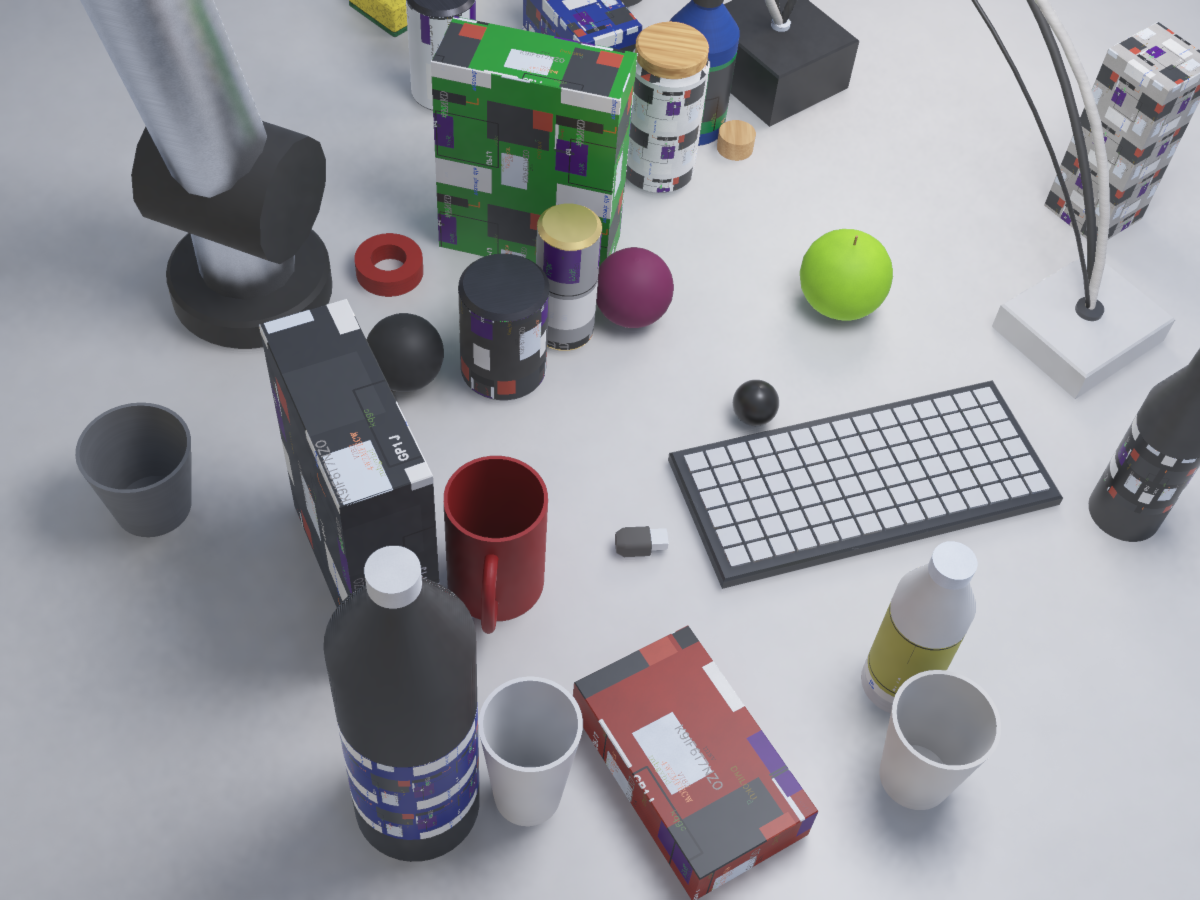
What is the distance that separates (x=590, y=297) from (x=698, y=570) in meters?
0.25

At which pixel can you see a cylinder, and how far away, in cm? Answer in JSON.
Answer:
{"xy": [736, 140], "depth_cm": 143.9}

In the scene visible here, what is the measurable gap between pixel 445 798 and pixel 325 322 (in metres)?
0.33

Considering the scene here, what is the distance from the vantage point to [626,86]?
1.19 metres

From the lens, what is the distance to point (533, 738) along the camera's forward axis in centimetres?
102.9

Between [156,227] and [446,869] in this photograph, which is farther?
[156,227]

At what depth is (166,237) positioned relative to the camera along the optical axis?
4.422 ft

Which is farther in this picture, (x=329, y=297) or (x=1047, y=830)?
(x=329, y=297)

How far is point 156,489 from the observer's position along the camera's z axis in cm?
109.4

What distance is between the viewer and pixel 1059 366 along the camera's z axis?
4.229 ft

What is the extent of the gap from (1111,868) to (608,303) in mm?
599

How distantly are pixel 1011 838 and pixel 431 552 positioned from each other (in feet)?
1.51

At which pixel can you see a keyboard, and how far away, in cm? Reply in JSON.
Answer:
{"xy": [860, 482], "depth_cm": 121.0}

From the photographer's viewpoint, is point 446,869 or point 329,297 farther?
point 329,297

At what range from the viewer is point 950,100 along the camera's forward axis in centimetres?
152.5

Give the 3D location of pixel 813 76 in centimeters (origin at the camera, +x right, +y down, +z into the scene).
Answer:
(21.3, -37.3, 146.8)

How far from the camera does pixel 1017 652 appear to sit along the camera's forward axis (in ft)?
3.74

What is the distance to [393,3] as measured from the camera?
4.956ft

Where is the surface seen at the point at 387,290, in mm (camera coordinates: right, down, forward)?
(-190, -142, 1313)
